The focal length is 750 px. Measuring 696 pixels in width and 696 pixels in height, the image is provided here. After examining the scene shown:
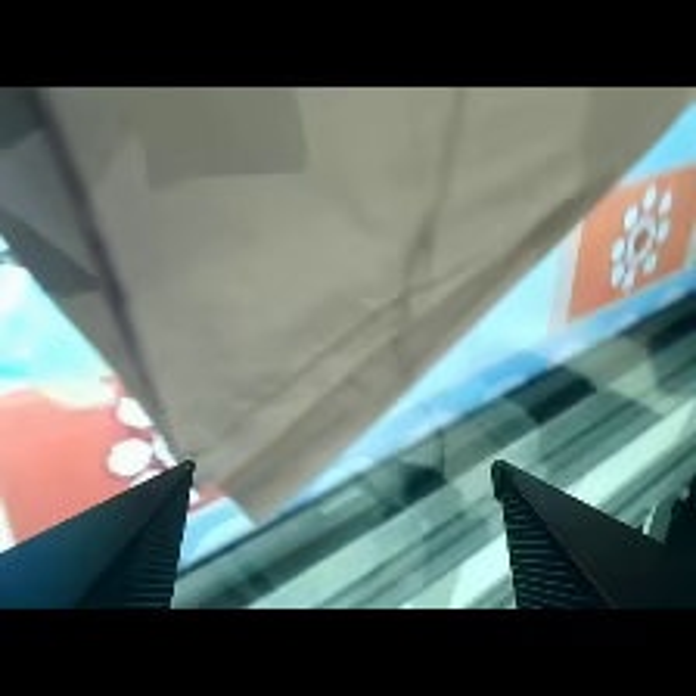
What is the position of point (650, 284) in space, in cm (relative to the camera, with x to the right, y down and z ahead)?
(18.4, -4.3, 42.1)

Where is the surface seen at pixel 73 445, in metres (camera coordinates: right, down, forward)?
(-0.073, 0.025, 0.216)

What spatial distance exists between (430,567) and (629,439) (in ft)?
0.60

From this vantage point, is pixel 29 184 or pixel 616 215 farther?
pixel 616 215

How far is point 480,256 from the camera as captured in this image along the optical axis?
0.30 metres

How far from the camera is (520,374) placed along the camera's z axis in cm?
36.7

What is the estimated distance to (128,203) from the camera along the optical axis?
7.49 inches

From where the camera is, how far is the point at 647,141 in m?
0.35

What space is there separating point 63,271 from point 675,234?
1.140ft

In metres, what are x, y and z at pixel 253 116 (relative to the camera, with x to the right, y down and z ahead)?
(-0.019, -0.066, 0.201)

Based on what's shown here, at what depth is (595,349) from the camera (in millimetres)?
408

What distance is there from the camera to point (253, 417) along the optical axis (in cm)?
25.6

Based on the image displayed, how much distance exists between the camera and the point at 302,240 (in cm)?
23.4

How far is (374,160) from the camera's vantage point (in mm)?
237

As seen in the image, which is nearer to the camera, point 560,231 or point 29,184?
point 29,184

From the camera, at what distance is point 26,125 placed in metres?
0.17

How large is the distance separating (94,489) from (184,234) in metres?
0.08

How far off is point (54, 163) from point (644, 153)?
11.07 inches

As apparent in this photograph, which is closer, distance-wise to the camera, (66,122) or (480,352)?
(66,122)

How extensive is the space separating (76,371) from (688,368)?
432 millimetres

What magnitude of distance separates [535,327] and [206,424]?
185 mm
